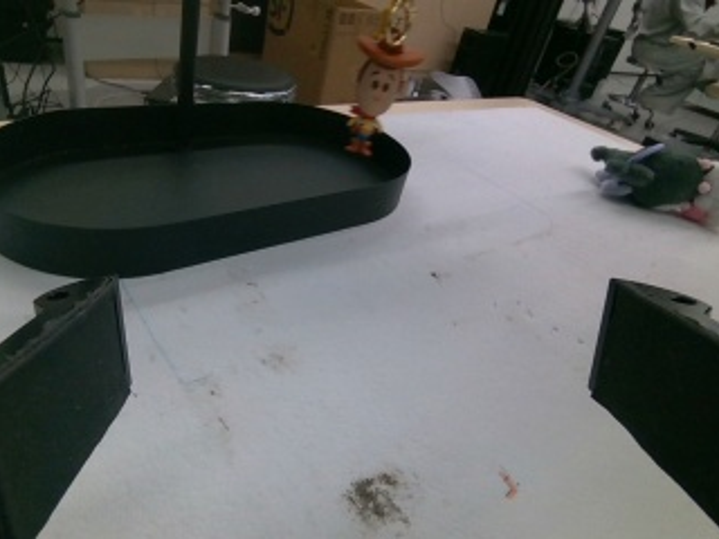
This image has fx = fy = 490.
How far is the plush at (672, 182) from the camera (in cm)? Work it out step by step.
Real span ≈ 5.2 cm
Endpoints: (668, 210), (678, 153)
Apparent span = √((678 - 668)² + (210 - 153)²) = 58 px
Depth = focal length · real span / apparent span = 490 · 5.2 / 58 = 43.9 cm
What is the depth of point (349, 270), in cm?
29.3
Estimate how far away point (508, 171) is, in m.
0.481
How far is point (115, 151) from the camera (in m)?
0.351
